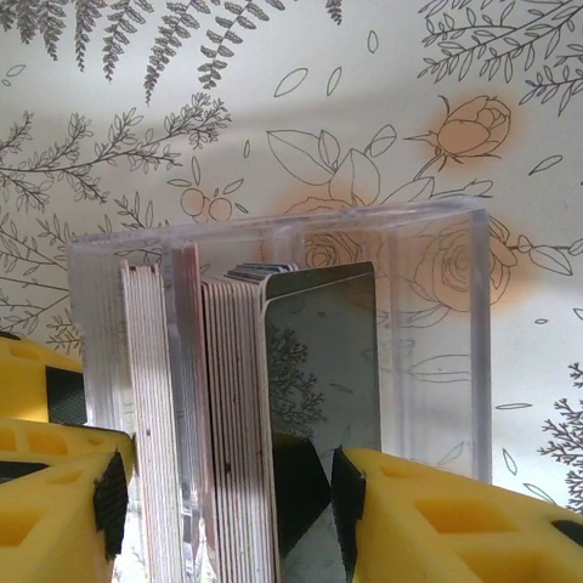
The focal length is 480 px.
From the viewpoint of this photo, the credit cards at (x=238, y=401) is 9 centimeters away.
